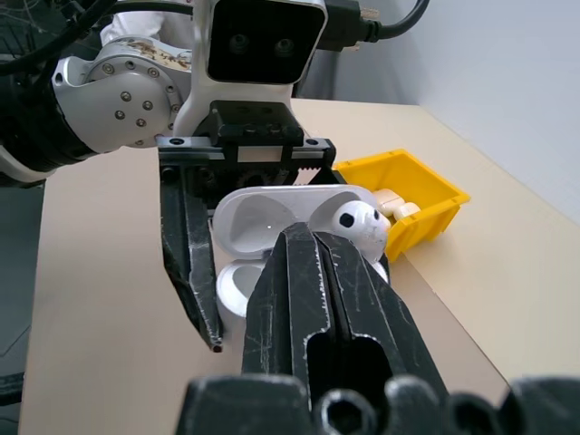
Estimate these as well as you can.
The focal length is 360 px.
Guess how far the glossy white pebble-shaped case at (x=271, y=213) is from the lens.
11.3 cm.
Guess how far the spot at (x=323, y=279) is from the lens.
6.8 cm.
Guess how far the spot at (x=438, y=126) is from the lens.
81.7 cm.
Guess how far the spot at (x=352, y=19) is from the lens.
14.8 cm.
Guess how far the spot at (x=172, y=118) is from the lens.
21.7 cm.
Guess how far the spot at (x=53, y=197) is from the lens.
38.6 cm.
